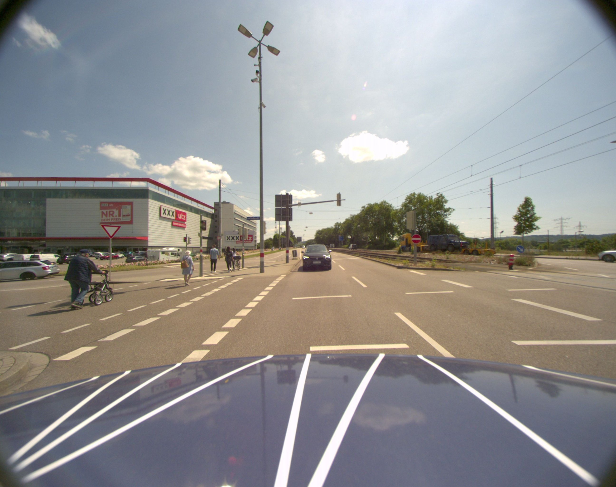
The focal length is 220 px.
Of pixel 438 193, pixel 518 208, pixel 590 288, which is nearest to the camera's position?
pixel 590 288

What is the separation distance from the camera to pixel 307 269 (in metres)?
14.4

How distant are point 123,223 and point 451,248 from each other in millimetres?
99409

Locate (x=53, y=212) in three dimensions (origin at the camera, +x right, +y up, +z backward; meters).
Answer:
(-91.46, 12.04, -77.27)

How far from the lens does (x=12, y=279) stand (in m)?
14.7

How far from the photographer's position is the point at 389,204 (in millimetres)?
72074

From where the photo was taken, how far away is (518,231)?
31.7m

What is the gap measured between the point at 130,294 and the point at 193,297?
10.9 ft

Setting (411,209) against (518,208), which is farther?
(411,209)

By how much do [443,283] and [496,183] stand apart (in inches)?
1497

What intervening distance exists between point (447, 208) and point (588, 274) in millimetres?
44154

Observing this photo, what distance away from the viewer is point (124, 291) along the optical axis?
9416 mm

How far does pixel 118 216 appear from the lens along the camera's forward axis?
77.5m

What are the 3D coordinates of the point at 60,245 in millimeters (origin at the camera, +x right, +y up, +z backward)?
(-88686, 291, -77165)

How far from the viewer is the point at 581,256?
992 inches

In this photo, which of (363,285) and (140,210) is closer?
(363,285)

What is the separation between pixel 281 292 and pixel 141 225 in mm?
92086

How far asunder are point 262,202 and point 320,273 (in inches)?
214

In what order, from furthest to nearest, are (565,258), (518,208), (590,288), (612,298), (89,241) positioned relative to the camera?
(89,241) → (518,208) → (565,258) → (590,288) → (612,298)

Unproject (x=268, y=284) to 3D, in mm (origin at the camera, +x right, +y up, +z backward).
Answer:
(-1808, -1699, -9668)

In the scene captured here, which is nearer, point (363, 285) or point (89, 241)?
point (363, 285)

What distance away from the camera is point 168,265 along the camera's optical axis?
25485mm

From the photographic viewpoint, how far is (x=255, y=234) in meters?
58.0
